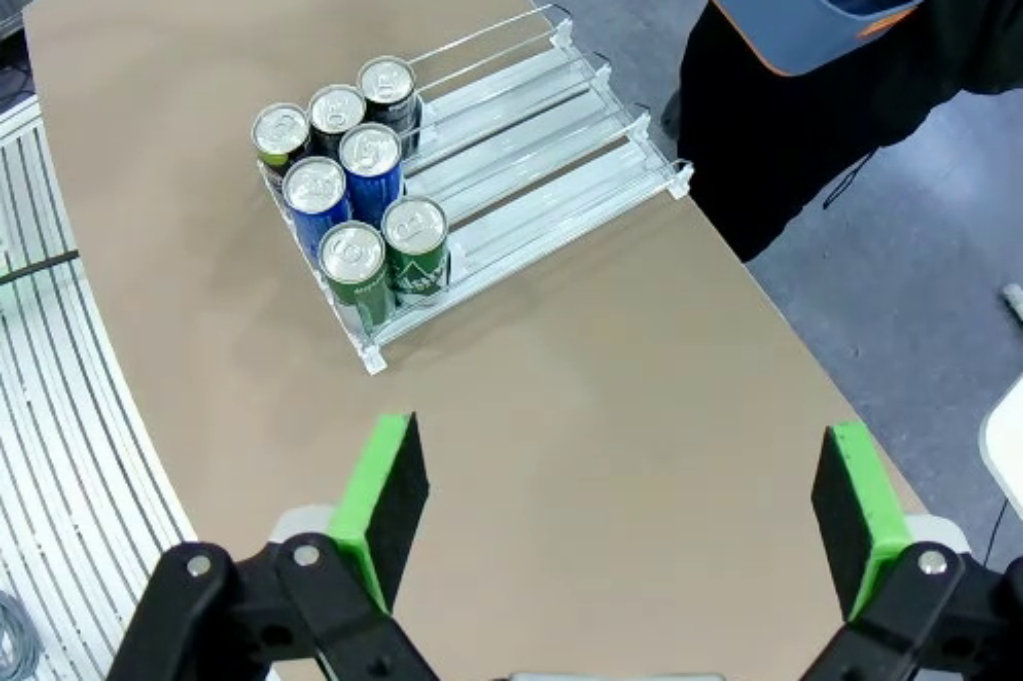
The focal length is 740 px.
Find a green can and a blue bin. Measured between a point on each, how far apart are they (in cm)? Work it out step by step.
Green can: at (414, 223), depth ≈ 56.5 cm
Blue bin: at (799, 25), depth ≈ 59.9 cm
Gap across the image ≈ 35.6 cm
Depth gap = 59.9 − 56.5 = 3.4 cm
Total distance = √(gap across the image² + depth gap²) = √(35.6² + 3.4²) = 35.8 cm
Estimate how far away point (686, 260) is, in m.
0.753
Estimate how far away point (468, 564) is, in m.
0.588
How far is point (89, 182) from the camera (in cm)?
66.1
